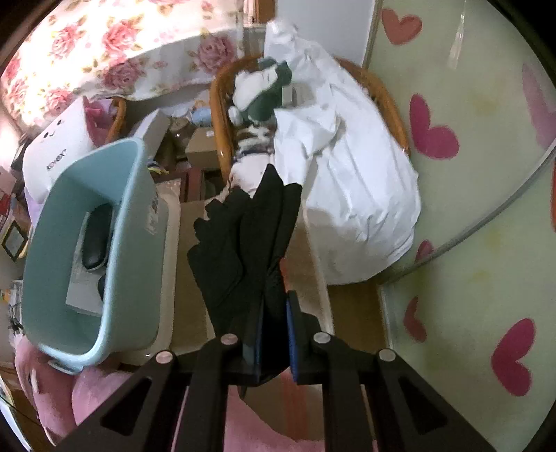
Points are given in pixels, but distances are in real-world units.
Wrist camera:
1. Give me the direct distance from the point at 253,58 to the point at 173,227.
I'd say 0.688 m.
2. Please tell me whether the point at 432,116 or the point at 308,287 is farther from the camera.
That's the point at 432,116.
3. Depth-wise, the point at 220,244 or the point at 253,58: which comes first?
The point at 220,244 is in front.
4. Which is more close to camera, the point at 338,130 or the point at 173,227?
Pretty sure it's the point at 173,227.
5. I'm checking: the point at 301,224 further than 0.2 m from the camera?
Yes.
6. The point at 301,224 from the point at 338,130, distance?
0.368 m
